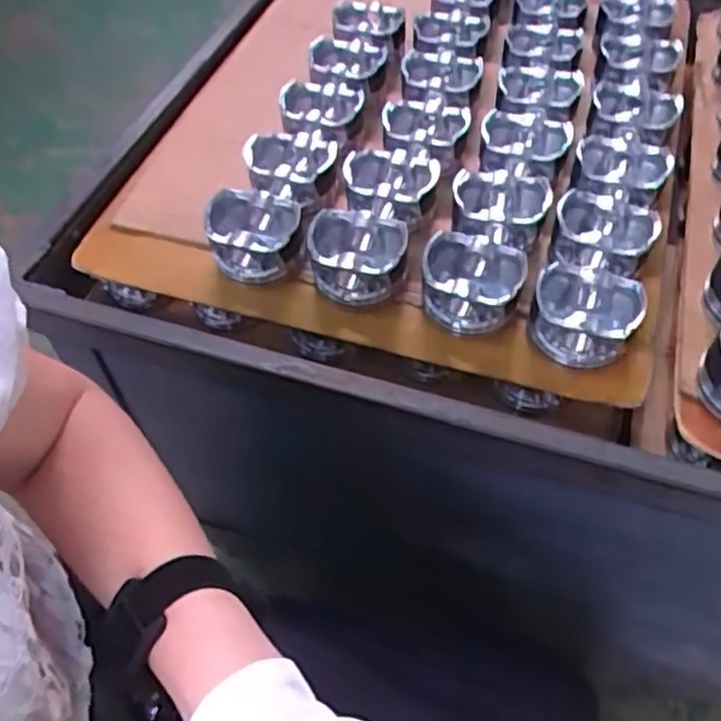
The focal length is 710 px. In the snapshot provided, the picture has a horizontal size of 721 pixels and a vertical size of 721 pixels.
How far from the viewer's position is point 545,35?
74.7 cm

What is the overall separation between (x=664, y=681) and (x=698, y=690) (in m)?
0.04

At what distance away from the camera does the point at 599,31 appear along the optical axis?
0.77 meters

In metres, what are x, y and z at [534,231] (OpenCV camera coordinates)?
(0.147, -0.109, 0.599)

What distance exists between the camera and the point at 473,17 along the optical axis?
0.75 meters

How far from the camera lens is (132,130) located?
1.75 m

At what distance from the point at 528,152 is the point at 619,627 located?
51.2cm

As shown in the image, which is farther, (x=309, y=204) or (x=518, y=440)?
(x=309, y=204)

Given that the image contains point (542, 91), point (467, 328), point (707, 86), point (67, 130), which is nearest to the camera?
point (467, 328)

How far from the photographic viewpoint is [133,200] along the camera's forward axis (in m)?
0.67

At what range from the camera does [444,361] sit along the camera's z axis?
56.8cm

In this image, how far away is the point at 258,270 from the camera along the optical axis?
0.60 metres

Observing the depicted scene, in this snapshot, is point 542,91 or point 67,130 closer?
point 542,91

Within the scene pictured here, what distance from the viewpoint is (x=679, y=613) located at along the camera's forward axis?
68.9 centimetres

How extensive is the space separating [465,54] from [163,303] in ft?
1.30

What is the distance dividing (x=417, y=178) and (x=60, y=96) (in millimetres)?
1459

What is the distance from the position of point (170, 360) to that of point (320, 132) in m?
0.26

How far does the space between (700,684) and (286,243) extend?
0.71 meters

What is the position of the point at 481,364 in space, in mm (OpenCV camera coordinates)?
(96, 3, 559)

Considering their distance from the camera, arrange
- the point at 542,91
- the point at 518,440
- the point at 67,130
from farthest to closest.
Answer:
the point at 67,130, the point at 542,91, the point at 518,440

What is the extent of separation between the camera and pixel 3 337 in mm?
281

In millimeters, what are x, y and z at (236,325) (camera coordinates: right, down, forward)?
(-111, -31, 634)
